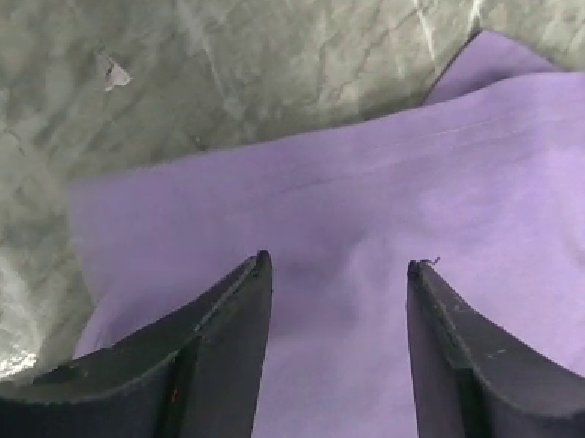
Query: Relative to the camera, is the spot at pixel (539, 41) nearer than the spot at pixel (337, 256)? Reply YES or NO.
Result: NO.
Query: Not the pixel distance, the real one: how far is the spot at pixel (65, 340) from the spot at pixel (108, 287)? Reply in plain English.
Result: They're about 2.2 centimetres apart.
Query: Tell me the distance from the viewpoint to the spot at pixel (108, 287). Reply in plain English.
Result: Somewhere near 17.5 centimetres.
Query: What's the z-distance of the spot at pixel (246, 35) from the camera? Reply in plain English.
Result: It's 17.9 centimetres away.
